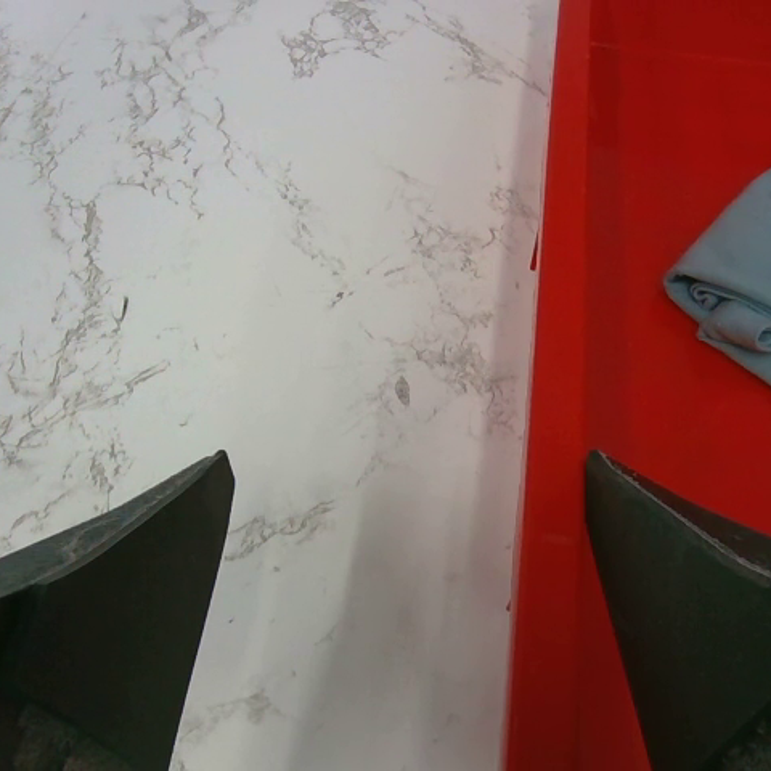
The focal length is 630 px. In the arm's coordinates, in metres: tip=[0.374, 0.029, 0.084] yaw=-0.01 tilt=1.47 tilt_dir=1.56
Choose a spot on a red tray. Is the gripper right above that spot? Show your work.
Red tray: pixel (681, 97)
Going straight down, the gripper lands at: (399, 577)
Error right in the picture ~ 0.158 m
Error up in the picture ~ 0.269 m
Picture right, in the arm's axes = (cos(yaw), sin(yaw)) = (cos(-0.01), sin(-0.01)) = (1.000, -0.010)
Picture up, in the arm's axes = (-sin(yaw), cos(yaw)) = (0.010, 1.000)
Move = error right * picture right + error up * picture up = 0.158 * (1.000, -0.010) + 0.269 * (0.010, 1.000) = (0.161, 0.267) m
New position = tip + move = (0.374, 0.029) + (0.161, 0.267) = (0.535, 0.296) m
Distance to move = sqrt(0.161**2 + 0.267**2) = 0.312 m
Lined up (within 0.02 m)? 0.312 >= 0.02, so no
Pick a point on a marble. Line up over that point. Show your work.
Marble: pixel (203, 225)
Going straight down, the gripper lands at: (399, 577)
Error right in the picture ~ -0.094 m
Error up in the picture ~ 0.164 m
Picture right, in the arm's axes = (cos(yaw), sin(yaw)) = (cos(-0.01), sin(-0.01)) = (1.000, -0.010)
Picture up, in the arm's axes = (-sin(yaw), cos(yaw)) = (0.010, 1.000)
Move = error right * picture right + error up * picture up = -0.094 * (1.000, -0.010) + 0.164 * (0.010, 1.000) = (-0.092, 0.165) m
New position = tip + move = (0.374, 0.029) + (-0.092, 0.165) = (0.282, 0.194) m
Distance to move = sqrt((-0.092)**2 + 0.165**2) = 0.189 m
Lined up to begin with (within 0.02 m)? 0.189 >= 0.02, so no
